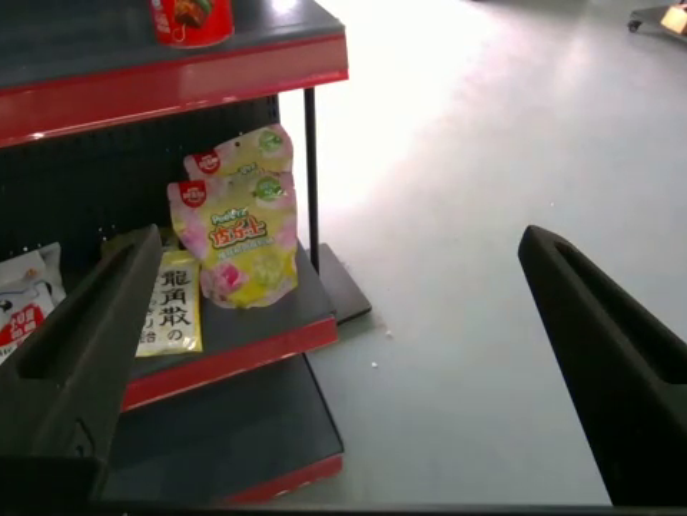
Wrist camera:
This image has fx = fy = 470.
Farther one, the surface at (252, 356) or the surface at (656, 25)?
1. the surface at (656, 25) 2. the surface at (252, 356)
1. the surface at (656, 25)
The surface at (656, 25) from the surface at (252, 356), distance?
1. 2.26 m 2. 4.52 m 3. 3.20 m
3. 3.20 m
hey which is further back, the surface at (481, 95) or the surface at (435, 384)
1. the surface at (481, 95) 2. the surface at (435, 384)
1. the surface at (481, 95)
